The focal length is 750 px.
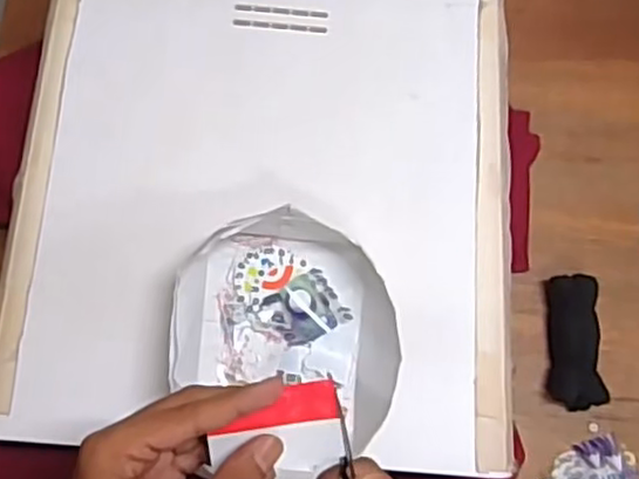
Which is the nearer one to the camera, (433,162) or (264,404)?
(264,404)

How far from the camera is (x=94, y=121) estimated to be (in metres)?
0.61

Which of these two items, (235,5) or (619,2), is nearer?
(235,5)

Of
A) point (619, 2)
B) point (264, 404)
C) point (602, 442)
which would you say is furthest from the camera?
point (619, 2)

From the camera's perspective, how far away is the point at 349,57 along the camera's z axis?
2.133ft

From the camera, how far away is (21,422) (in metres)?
0.55

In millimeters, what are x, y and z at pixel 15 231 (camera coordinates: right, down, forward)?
(-241, -6, 582)

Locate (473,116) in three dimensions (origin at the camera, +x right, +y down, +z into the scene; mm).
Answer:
(130, -105, 642)

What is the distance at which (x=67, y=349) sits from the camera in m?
0.56

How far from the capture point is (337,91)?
0.64 meters

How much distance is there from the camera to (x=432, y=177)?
0.63 meters

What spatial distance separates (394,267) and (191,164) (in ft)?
0.61

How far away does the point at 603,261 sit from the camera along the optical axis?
811 mm

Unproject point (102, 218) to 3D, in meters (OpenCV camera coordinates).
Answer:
(-0.174, -0.017, 0.590)

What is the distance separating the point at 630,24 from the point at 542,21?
0.335 ft

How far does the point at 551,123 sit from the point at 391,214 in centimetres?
32.2

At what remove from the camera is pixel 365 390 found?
1.867ft

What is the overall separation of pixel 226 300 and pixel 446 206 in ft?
0.65

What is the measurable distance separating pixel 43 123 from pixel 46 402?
0.23 m

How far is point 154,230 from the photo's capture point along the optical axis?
59.4cm

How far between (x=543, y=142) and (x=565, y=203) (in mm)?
72

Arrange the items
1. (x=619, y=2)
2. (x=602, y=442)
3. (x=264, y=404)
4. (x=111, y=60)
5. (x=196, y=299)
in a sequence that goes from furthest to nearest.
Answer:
(x=619, y=2) → (x=602, y=442) → (x=111, y=60) → (x=196, y=299) → (x=264, y=404)

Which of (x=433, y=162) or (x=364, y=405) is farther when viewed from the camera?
(x=433, y=162)
